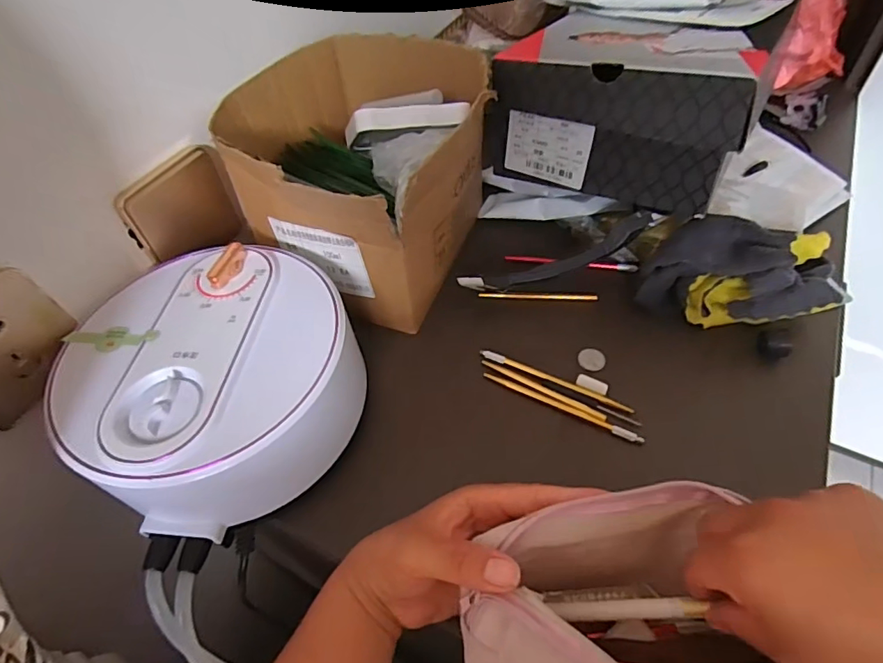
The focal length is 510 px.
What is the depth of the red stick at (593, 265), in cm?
49.7
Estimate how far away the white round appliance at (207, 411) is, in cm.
37.5
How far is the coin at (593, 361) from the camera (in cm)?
42.8
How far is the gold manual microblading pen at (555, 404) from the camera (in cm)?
40.2
